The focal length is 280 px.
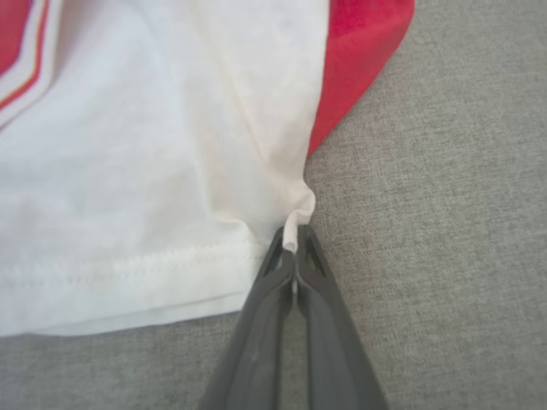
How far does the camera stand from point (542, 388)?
0.071 meters

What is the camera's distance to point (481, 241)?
0.088 m

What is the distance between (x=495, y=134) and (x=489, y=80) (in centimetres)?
2.7

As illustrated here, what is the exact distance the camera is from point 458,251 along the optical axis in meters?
0.089

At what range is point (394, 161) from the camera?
0.338 feet

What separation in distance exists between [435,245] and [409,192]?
21 millimetres

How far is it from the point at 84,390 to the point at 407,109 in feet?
0.513

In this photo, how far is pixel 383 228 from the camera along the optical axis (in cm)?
9.5

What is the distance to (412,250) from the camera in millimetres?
91

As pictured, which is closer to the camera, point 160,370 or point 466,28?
point 160,370

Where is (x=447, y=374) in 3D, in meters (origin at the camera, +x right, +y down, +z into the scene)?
(0.054, 0.053, 0.077)

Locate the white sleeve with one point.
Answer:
(128,187)

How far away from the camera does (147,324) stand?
96mm

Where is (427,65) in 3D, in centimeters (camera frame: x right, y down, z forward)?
(6.6, -6.0, 11.7)

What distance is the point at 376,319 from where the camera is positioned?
0.086 m

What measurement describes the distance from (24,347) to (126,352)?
3.9 cm

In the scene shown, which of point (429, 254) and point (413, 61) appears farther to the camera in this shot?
point (413, 61)
